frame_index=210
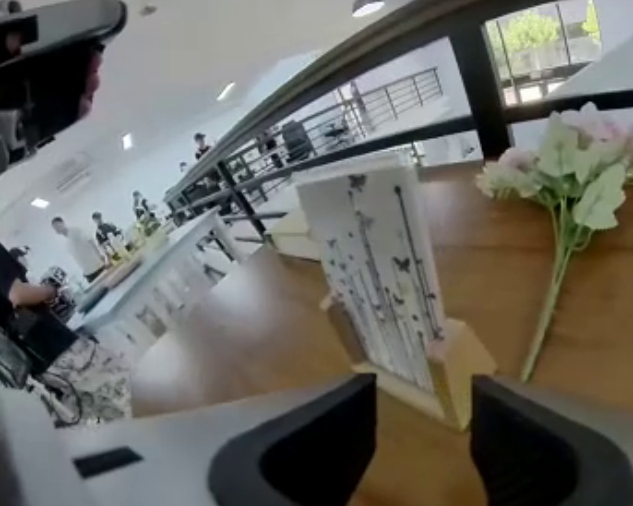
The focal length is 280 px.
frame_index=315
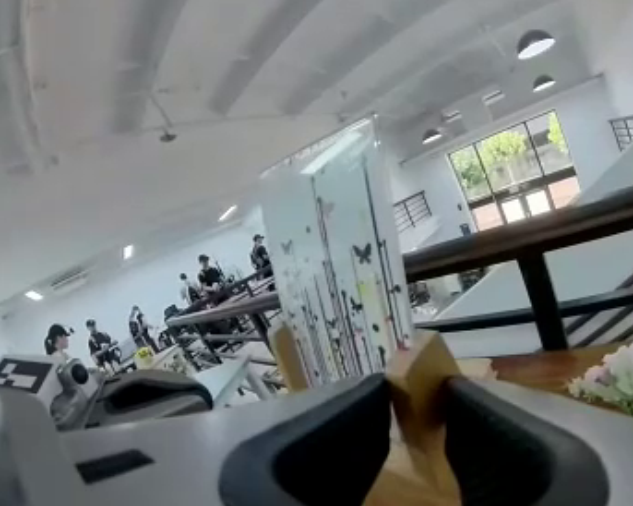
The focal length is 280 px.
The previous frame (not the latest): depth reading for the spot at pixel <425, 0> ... 328 millimetres
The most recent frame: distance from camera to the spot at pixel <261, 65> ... 3506 millimetres
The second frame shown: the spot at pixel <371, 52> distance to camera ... 3677 millimetres
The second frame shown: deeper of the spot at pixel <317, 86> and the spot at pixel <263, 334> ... The spot at pixel <317, 86>
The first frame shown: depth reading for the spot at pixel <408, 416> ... 146 millimetres
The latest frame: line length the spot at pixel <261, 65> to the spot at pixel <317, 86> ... 1328 millimetres
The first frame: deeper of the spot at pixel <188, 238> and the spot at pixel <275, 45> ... The spot at pixel <275, 45>
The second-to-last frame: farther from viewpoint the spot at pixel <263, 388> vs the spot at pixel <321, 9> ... The spot at pixel <321, 9>
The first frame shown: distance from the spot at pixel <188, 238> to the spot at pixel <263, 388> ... 1258 millimetres
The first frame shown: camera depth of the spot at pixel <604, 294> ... 112 millimetres
